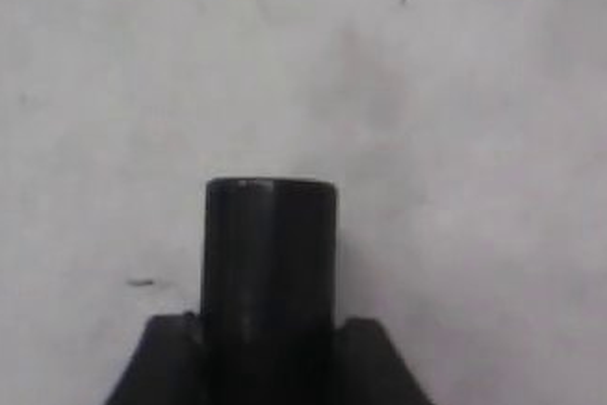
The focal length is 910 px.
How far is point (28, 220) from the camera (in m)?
0.14
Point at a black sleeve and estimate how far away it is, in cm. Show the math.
Pixel: (268, 262)
Edges: (199, 312), (333, 320)
Size in the image = √((333 - 199)² + (320 - 312)²) = 134 px
True size ≈ 1.7 cm
Distance = focal length · true size / size in the image = 910 · 1.7 / 134 = 11.5 cm
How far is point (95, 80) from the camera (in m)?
0.14
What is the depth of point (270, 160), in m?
0.14
